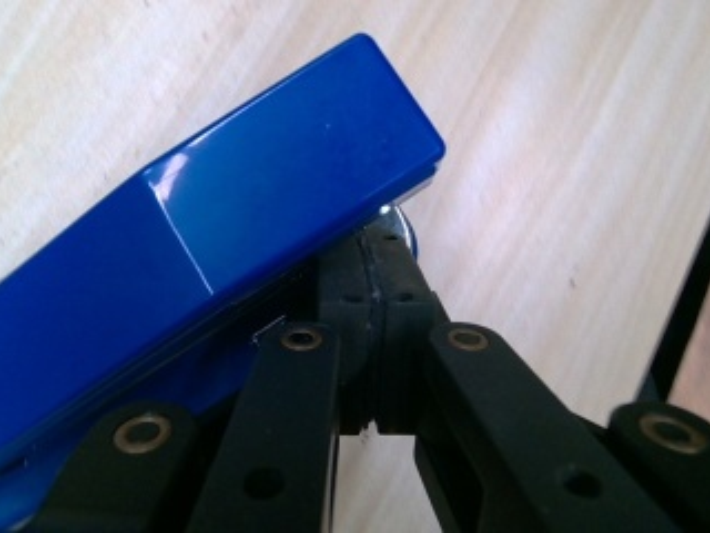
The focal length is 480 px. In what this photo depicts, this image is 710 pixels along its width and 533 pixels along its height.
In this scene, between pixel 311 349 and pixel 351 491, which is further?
pixel 351 491

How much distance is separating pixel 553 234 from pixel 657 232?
3.2 centimetres

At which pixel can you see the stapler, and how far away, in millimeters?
[154, 300], 82 millimeters

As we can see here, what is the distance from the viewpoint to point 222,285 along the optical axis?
9.2cm

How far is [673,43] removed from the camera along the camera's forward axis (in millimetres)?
151

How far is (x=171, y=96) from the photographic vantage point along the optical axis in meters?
0.128

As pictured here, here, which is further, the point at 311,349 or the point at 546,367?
the point at 546,367

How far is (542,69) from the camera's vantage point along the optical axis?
0.471ft

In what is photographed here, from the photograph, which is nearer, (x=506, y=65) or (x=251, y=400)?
(x=251, y=400)

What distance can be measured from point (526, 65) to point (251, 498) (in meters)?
0.139

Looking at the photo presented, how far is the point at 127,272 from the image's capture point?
8.1 centimetres

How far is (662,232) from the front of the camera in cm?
14.4

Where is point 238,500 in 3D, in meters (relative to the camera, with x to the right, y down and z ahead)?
(-0.012, 0.023, 0.047)

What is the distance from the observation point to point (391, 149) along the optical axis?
3.83 inches

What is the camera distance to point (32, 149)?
0.396 feet

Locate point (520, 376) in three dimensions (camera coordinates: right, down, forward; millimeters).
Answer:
(23, 15, 68)

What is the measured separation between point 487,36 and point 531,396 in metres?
0.115

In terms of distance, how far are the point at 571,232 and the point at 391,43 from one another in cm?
7.4
